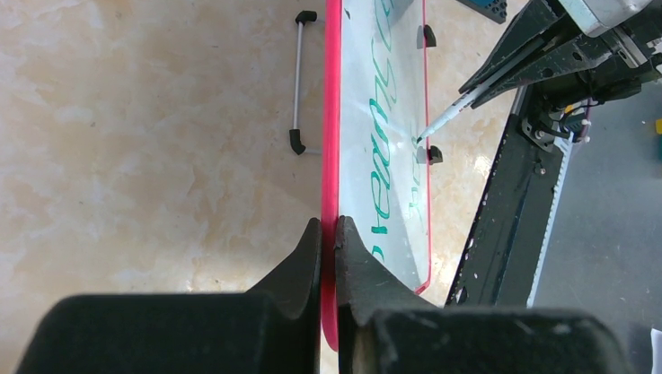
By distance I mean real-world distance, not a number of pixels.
Going straight from the spot at pixel [592, 73] to the spot at pixel [174, 55] covers 51 centimeters.
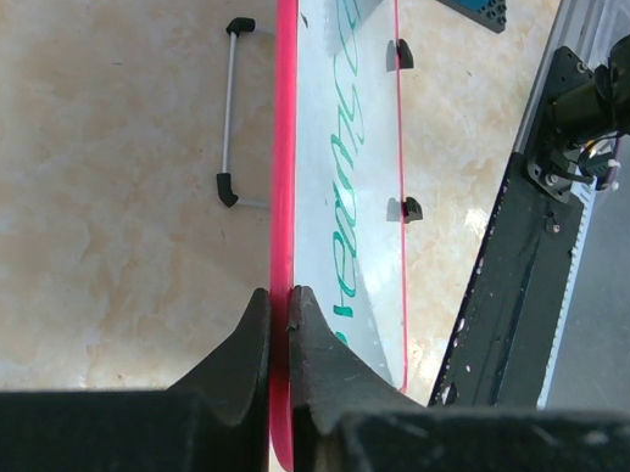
Going straight from the spot at pixel [146, 228] to the spot at pixel [215, 100] covers 12 centimeters.
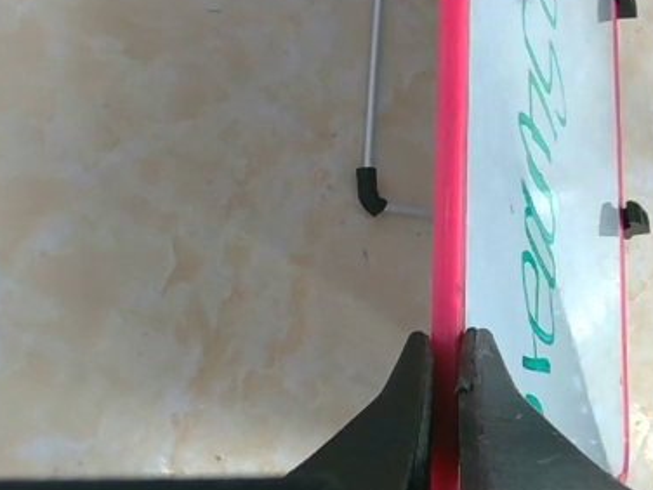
Going straight from the spot at pixel [320, 247] to the spot at pixel [56, 225] covers 12 centimeters.
